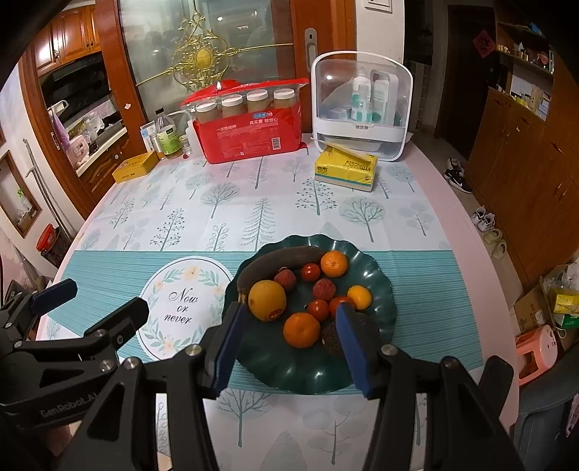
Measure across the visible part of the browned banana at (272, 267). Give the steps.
Actual span ≈ 13.1 cm
Opposite edges: (236, 287), (314, 246)
Span in the image = √((314 − 236)² + (287 − 246)²) = 88 px
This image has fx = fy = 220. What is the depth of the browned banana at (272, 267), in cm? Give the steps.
Distance from the camera = focal length × actual span / span in the image = 220 × 13.1 / 88 = 32.8 cm
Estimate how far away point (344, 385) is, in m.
0.219
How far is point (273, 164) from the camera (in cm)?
56.3
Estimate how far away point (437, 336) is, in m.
0.259
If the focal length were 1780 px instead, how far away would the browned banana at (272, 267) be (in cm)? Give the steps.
Distance from the camera = focal length × actual span / span in the image = 1780 × 13.1 / 88 = 265.0 cm
